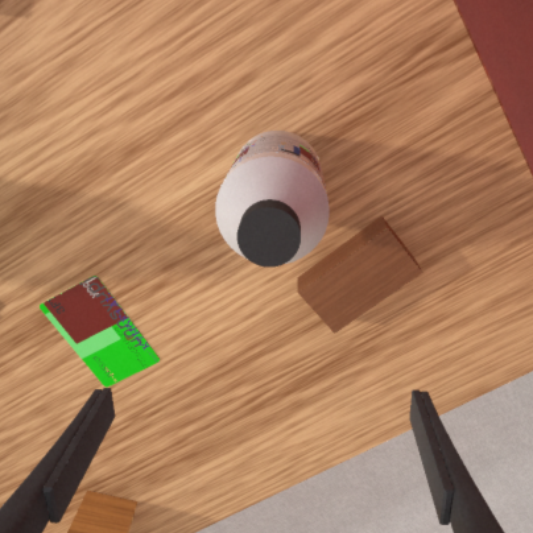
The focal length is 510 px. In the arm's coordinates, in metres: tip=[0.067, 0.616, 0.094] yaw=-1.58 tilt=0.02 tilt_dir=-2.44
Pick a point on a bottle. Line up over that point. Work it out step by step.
Bottle: pixel (273, 199)
Where the gripper would land: (278, 238)
Error right in the picture ≈ -0.003 m
Error up in the picture ≈ 0.015 m
Picture right, in the arm's axes = (cos(yaw), sin(yaw)) = (cos(-1.58), sin(-1.58)) = (-0.009, -1.000)
Picture up, in the arm's axes = (-sin(yaw), cos(yaw)) = (1.000, -0.009)
Move = error right × picture right + error up × picture up = -0.003 × (-0.009, -1.000) + 0.015 × (1.000, -0.009) = (0.015, 0.003) m
New position = tip + move = (0.067, 0.616) + (0.015, 0.003) = (0.082, 0.619) m
Length of the move = √(0.015² + 0.003²) = 0.015 m
Lined up before the move (within 0.02 m)? 0.015 < 0.02, so yes
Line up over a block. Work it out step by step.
Block: pixel (358, 275)
Where the gripper would land: (278, 238)
Error right in the picture ≈ 0.052 m
Error up in the picture ≈ -0.064 m
Picture right, in the arm's axes = (cos(yaw), sin(yaw)) = (cos(-1.58), sin(-1.58)) = (-0.009, -1.000)
Picture up, in the arm's axes = (-sin(yaw), cos(yaw)) = (1.000, -0.009)
Move = error right × picture right + error up × picture up = 0.052 × (-0.009, -1.000) + (-0.064) × (1.000, -0.009) = (-0.064, -0.051) m
New position = tip + move = (0.067, 0.616) + (-0.064, -0.051) = (0.003, 0.565) m
Length of the move = √((-0.064)² + (-0.051)²) = 0.082 m
Lined up before the move (within 0.02 m)? 0.082 ≥ 0.02, so no
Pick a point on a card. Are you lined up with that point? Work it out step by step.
Card: pixel (99, 331)
Where the gripper would land: (278, 238)
Error right in the picture ≈ -0.144 m
Error up in the picture ≈ -0.124 m
Picture right, in the arm's axes = (cos(yaw), sin(yaw)) = (cos(-1.58), sin(-1.58)) = (-0.009, -1.000)
Picture up, in the arm's axes = (-sin(yaw), cos(yaw)) = (1.000, -0.009)
Move = error right × picture right + error up × picture up = -0.144 × (-0.009, -1.000) + (-0.124) × (1.000, -0.009) = (-0.123, 0.145) m
New position = tip + move = (0.067, 0.616) + (-0.123, 0.145) = (-0.056, 0.761) m
Length of the move = √((-0.123)² + 0.145²) = 0.190 m
Lined up (within 0.02 m)? 0.190 ≥ 0.02, so no
